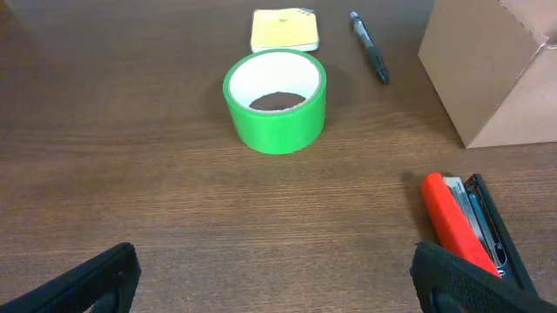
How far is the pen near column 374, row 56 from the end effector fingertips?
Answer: 0.282 metres
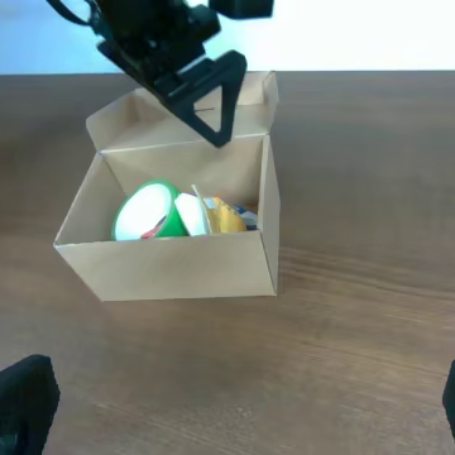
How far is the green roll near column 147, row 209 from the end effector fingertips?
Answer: 0.358 metres
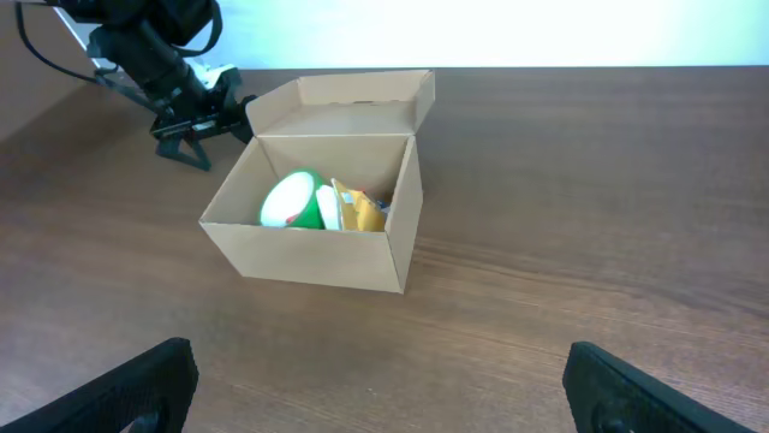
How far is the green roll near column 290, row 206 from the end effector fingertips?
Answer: 0.330 metres
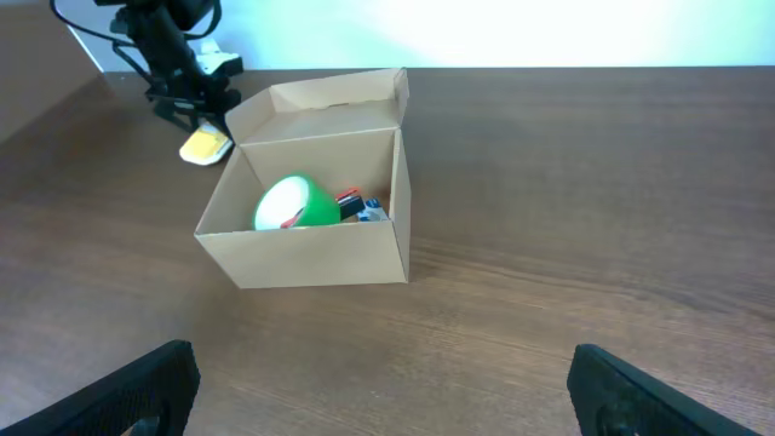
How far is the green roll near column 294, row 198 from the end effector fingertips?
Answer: 0.345 metres
